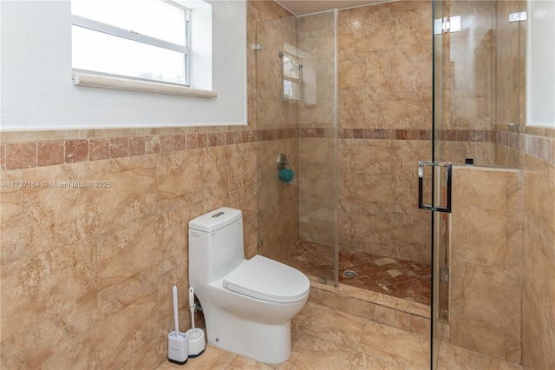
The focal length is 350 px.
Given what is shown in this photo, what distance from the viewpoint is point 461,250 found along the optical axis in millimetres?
2051

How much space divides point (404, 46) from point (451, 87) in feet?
3.61

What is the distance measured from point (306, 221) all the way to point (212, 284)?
3.25 ft

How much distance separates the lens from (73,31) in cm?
156

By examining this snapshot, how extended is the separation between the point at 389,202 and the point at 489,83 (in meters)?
1.42

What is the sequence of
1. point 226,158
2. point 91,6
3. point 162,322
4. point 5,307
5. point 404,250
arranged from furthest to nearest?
point 404,250 > point 226,158 > point 162,322 > point 91,6 > point 5,307

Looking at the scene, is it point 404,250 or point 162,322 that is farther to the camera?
point 404,250

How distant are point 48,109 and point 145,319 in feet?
3.61

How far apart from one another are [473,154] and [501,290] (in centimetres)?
78

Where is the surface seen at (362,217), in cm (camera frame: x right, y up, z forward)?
(82, -31, 339)

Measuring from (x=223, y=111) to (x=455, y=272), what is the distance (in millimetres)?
1757

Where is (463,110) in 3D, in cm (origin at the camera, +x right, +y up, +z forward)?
(112, 45, 211)

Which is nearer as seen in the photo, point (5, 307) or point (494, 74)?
point (5, 307)

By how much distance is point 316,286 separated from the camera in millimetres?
2627

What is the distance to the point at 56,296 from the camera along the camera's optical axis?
1.40 meters

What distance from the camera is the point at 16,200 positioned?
1.26 m

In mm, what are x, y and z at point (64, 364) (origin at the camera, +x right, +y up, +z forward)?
(-876, -737, 1444)

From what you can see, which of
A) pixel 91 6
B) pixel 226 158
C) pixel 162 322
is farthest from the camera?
pixel 226 158

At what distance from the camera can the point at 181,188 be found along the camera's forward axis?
201 cm

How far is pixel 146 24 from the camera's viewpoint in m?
1.95

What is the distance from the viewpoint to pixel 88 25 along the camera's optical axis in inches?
63.1

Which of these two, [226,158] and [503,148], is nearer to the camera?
[503,148]

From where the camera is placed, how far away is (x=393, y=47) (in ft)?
10.1
